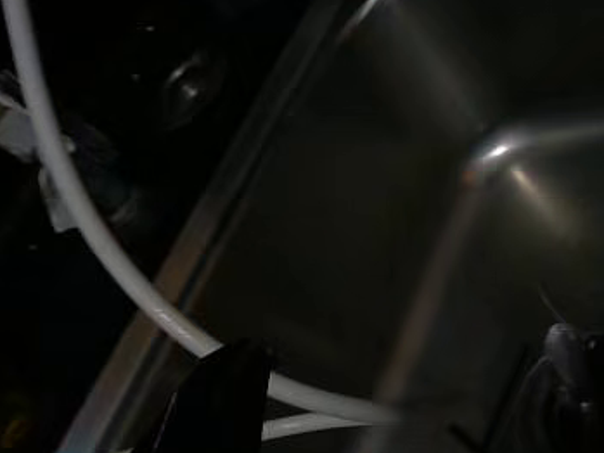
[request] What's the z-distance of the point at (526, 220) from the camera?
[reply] 53.3 cm
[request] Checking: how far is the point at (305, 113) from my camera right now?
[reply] 48.4 cm
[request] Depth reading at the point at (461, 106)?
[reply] 55.6 cm
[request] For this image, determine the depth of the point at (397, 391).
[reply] 50.9 cm
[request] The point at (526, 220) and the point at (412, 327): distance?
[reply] 12.4 cm
